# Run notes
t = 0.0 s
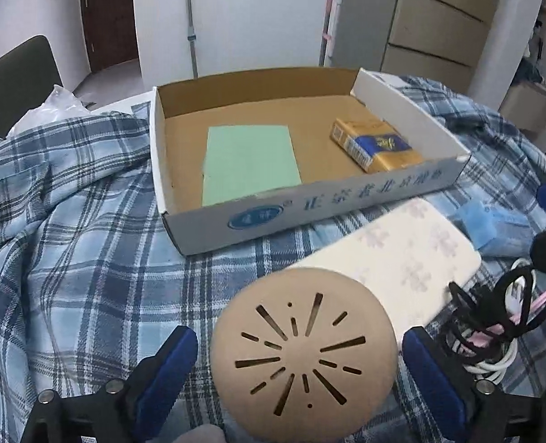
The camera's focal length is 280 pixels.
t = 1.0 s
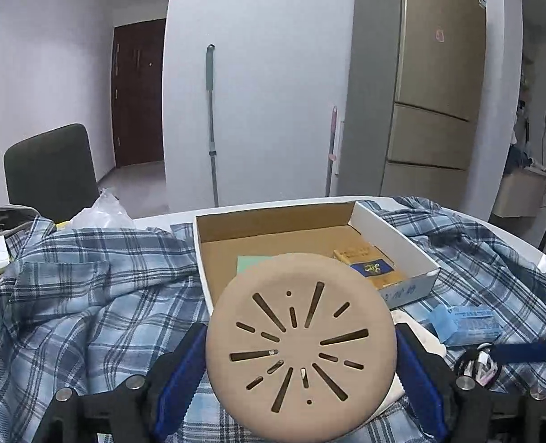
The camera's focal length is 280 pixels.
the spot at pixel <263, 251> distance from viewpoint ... 341 mm
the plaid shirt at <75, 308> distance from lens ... 214 mm
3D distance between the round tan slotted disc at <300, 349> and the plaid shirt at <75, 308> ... 242 mm
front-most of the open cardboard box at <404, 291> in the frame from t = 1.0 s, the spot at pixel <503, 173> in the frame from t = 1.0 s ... The open cardboard box at <404, 291> in the frame from t = 1.0 s
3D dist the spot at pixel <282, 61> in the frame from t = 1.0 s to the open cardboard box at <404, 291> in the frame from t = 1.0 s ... 1320 mm
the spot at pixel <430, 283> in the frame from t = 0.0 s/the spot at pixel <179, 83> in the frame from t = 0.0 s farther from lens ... The spot at pixel <179, 83> in the frame from t = 0.0 s
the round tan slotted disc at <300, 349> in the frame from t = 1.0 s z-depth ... 97 mm
